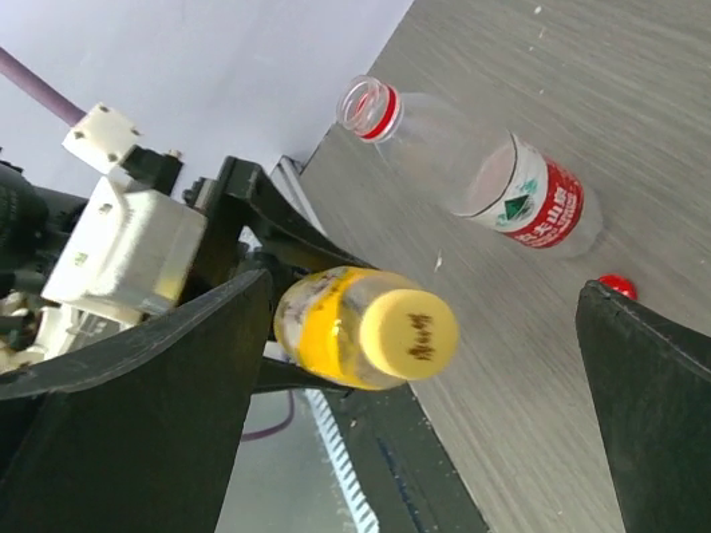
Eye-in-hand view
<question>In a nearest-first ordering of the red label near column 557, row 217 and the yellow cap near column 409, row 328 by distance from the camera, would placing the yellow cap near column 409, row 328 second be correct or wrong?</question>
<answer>wrong</answer>
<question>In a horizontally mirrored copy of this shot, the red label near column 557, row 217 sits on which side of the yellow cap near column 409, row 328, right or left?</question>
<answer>left</answer>
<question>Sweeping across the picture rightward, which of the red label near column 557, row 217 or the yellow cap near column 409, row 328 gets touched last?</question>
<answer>the red label</answer>
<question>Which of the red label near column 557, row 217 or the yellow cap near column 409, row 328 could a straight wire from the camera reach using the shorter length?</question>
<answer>the yellow cap</answer>
